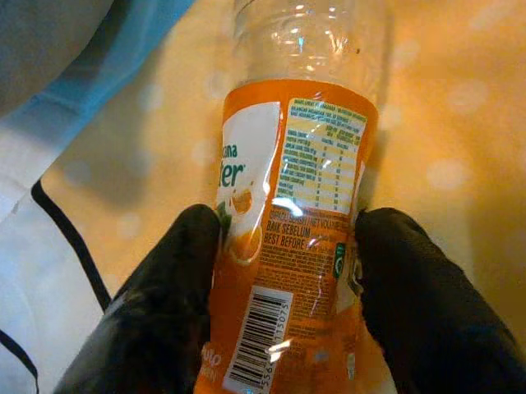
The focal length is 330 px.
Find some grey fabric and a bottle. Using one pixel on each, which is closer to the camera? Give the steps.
Grey fabric: at (44, 33), depth ≈ 11.8 cm
Bottle: at (300, 118), depth ≈ 9.3 cm
Depths: 9.3 < 11.8
Closer: bottle
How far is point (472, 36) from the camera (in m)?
0.10
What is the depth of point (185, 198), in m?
0.13
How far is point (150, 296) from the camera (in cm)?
6.5
